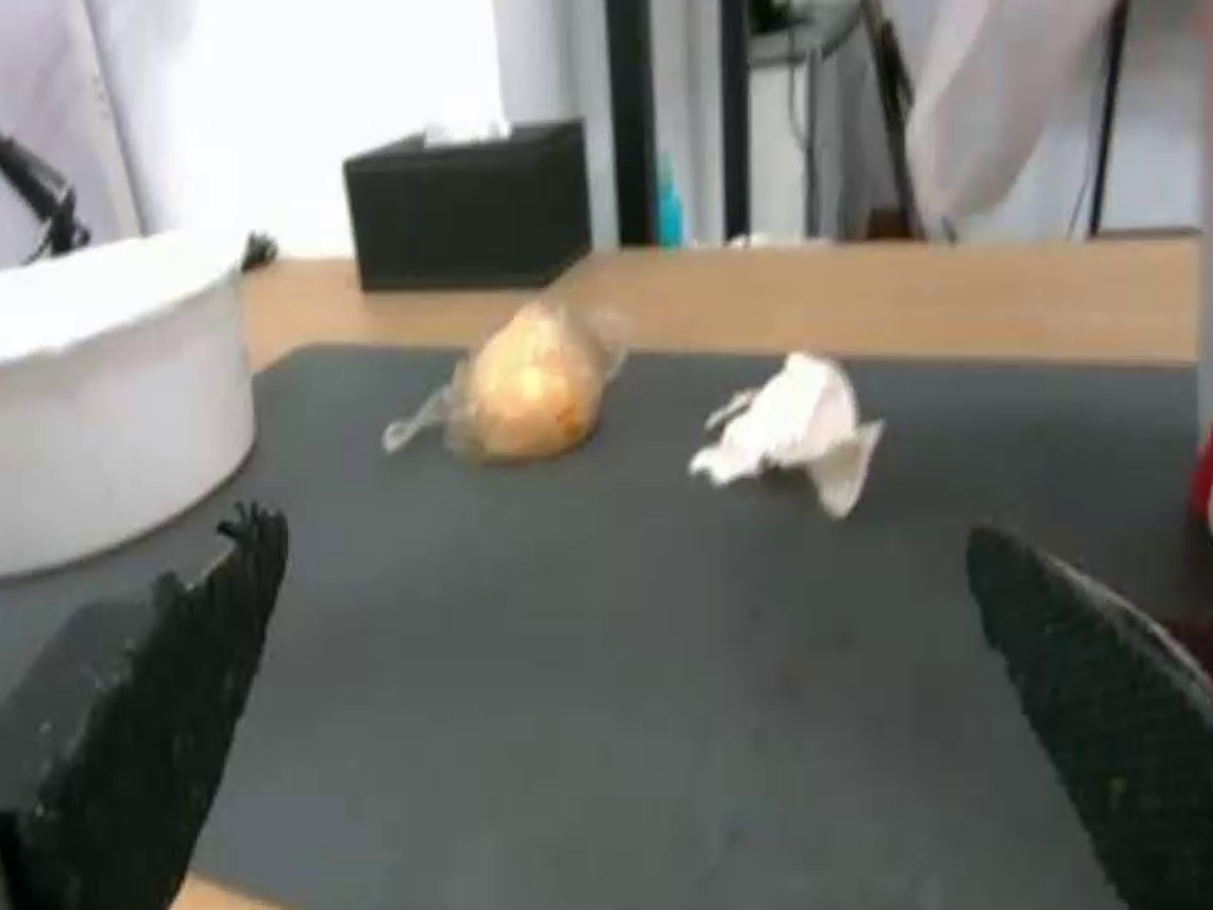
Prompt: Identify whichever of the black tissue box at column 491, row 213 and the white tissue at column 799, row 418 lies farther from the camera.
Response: Of the black tissue box at column 491, row 213 and the white tissue at column 799, row 418, the more distant from the viewpoint is the black tissue box.

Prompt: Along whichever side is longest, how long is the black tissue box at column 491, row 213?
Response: The length of the black tissue box at column 491, row 213 is about 22.5 cm.

